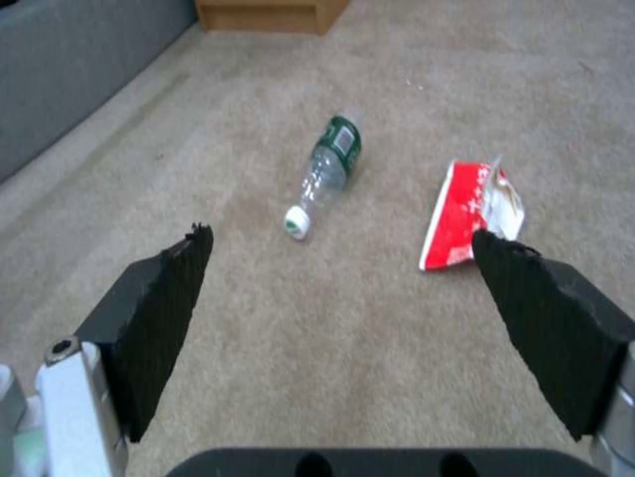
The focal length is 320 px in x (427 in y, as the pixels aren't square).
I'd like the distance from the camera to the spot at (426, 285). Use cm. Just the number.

36.7

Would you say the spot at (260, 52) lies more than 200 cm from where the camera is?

no

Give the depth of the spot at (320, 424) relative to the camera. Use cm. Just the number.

29.7

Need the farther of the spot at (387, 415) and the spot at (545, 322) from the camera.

spot at (387, 415)

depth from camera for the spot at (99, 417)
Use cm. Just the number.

6.1

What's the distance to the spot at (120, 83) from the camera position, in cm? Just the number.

80.2

